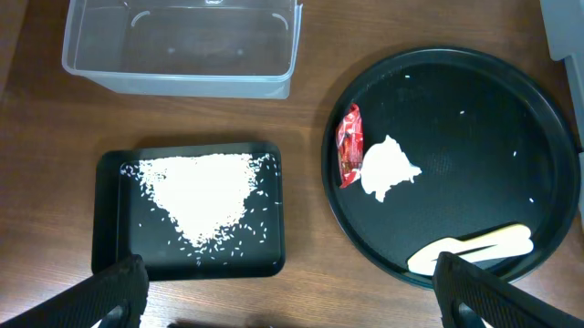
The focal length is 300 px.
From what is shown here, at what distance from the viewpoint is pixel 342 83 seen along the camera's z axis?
473 millimetres

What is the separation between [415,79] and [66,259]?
0.605m

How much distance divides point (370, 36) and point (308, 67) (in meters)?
0.115

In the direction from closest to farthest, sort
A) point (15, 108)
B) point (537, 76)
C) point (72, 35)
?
point (72, 35)
point (537, 76)
point (15, 108)

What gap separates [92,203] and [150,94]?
194 mm

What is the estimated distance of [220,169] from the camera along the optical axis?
1.483 feet

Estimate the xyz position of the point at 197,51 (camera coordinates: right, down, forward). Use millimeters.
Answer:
(-159, -188, 490)

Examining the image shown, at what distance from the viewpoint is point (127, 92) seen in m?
0.475

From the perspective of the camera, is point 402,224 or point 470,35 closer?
point 402,224

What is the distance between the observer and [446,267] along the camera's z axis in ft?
0.289

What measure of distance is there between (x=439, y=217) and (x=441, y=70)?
0.230 metres

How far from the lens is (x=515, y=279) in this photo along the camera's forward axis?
1.316 ft

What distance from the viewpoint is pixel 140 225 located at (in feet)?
1.456

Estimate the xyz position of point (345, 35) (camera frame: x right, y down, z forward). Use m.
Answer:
(0.086, -0.214, 0.487)

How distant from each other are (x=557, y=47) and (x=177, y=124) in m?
0.602

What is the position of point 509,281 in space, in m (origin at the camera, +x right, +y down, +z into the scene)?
(0.297, 0.161, 0.402)

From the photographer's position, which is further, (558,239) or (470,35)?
(470,35)

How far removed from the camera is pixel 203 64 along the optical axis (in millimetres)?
486

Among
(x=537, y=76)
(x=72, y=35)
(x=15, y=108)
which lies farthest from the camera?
(x=15, y=108)

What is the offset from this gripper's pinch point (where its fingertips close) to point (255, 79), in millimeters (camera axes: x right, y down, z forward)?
(-48, -143, 286)

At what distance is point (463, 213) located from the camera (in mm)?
430

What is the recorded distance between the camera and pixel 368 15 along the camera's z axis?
492 millimetres

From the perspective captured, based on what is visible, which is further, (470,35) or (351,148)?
(470,35)

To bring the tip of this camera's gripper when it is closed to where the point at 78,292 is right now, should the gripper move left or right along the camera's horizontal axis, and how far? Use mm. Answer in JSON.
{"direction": "left", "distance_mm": 49}

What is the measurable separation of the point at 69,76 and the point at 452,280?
2.022 feet

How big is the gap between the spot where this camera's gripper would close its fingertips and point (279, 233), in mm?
337

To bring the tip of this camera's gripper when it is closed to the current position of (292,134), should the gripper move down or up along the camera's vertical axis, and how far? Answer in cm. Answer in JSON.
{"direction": "up", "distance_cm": 8.1}
